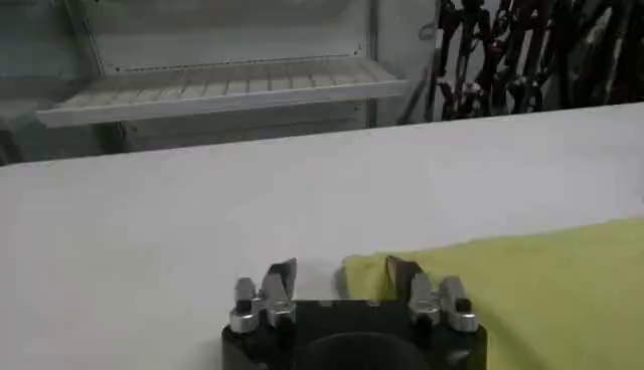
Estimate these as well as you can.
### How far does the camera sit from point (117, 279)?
approximately 0.231 m

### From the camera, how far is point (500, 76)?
approximately 1.046 m

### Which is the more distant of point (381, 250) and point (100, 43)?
point (100, 43)

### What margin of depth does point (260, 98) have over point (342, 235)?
approximately 0.563 m

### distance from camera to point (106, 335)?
approximately 0.193 m

